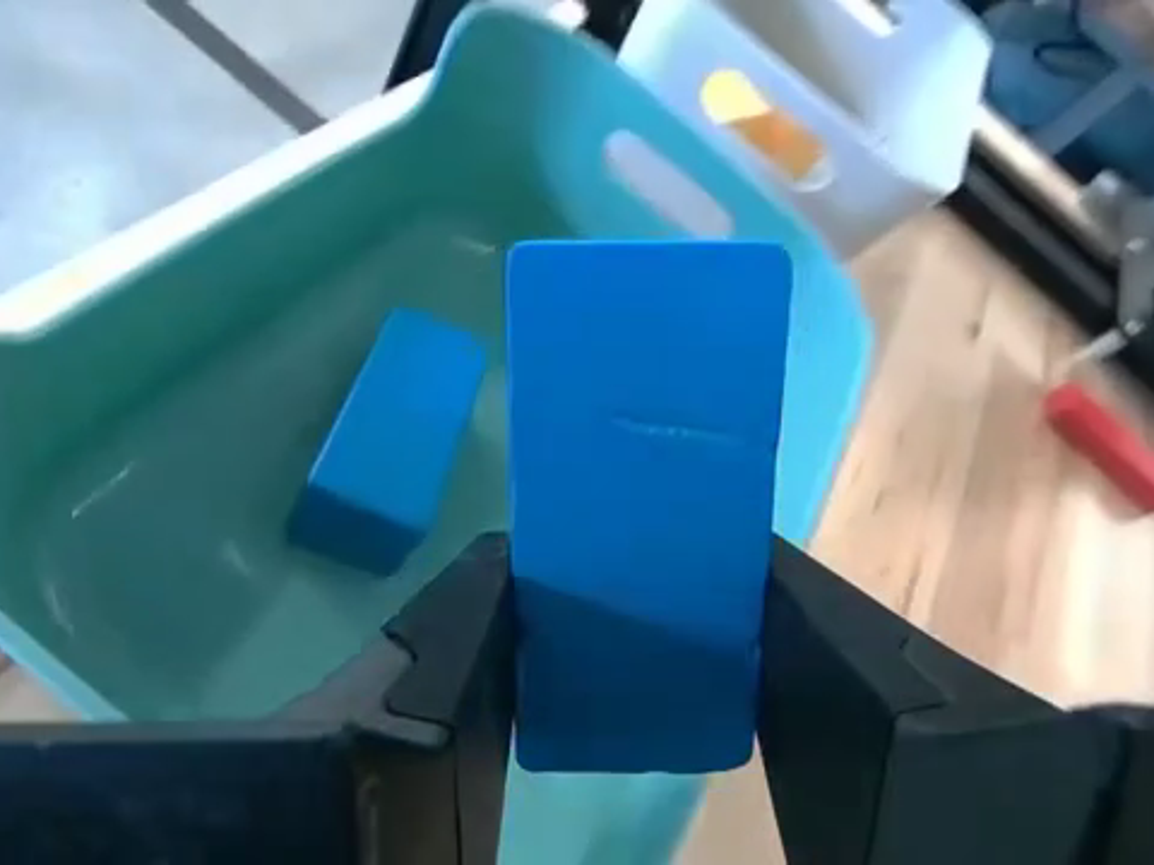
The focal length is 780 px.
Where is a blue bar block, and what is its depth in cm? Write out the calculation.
Position in the image: (650, 433)
Edge pixels: (646, 241), (646, 770)
Size in the image = 770 − 241 = 529 px
True size ≈ 6.3 cm
Depth = focal length × true size ÷ size in the image = 780 × 6.3 ÷ 529 = 9.3 cm
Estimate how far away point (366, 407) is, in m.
0.186
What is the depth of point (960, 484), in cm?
33.6
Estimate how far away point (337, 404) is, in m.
0.217
